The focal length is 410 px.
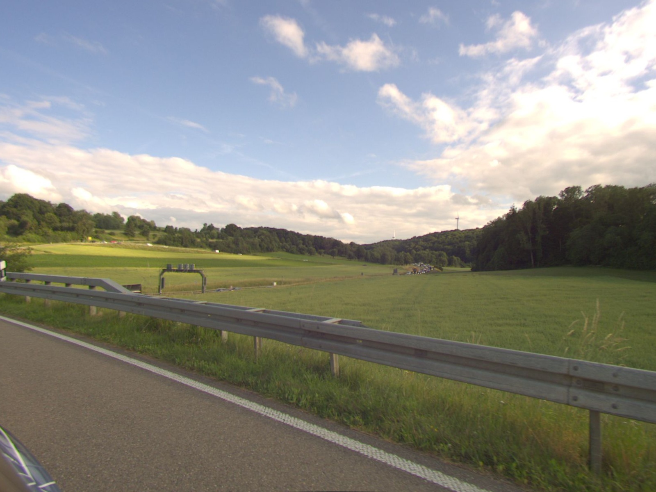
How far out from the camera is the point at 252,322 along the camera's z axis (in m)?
41.7

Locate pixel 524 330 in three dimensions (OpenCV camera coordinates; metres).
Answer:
(18.05, 7.50, 37.10)

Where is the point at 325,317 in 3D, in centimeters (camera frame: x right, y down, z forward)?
(-22, 766, 4521)

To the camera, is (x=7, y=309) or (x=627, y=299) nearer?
(x=7, y=309)

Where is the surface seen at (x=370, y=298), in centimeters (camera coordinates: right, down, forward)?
(684, 824, 6581)

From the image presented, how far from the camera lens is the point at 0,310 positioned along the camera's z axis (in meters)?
10.6

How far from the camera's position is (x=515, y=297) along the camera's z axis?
216 feet

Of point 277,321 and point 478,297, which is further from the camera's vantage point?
point 478,297

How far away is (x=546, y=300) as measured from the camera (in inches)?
2404

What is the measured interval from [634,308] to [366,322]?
35.1 metres

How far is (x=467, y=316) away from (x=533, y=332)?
11652 mm

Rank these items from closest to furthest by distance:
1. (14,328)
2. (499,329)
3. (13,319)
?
(14,328)
(13,319)
(499,329)

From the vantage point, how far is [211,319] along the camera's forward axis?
144ft

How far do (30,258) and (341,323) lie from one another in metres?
32.2

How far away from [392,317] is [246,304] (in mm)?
24120

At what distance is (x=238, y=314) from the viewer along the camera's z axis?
47308 mm

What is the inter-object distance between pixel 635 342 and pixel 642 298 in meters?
39.1

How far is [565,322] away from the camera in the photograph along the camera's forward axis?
4050 cm

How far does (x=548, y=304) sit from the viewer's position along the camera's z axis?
57143mm

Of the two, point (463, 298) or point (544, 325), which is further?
point (463, 298)

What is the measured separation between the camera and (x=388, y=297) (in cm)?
6756

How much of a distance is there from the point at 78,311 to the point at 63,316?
47 cm

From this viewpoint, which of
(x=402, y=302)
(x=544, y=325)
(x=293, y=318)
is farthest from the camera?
(x=402, y=302)
